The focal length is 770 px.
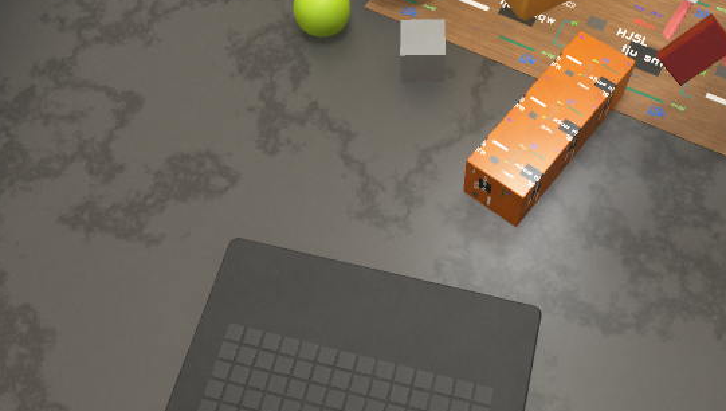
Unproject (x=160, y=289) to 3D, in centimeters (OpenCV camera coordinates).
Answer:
(-20.8, 8.6, 80.2)

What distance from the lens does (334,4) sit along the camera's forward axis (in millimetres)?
889

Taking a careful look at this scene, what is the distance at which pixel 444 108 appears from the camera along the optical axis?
34.61 inches

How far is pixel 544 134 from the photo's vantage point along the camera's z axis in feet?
2.543

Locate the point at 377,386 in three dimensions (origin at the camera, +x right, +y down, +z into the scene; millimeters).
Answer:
(14, 170, 728)

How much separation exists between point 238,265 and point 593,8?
0.523m

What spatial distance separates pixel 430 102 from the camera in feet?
2.900

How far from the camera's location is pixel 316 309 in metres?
0.768

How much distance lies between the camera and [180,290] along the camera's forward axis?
0.800m

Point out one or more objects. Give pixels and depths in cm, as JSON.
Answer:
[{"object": "laptop", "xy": [329, 400], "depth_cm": 72.5}, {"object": "cube", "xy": [423, 50], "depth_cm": 85.6}, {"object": "block", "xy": [695, 50], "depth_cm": 64.6}]

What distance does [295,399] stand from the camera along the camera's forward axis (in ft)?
2.392

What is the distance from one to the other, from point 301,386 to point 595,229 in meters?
0.340

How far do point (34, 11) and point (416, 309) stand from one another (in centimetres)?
62.5

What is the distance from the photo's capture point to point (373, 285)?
77.5 cm
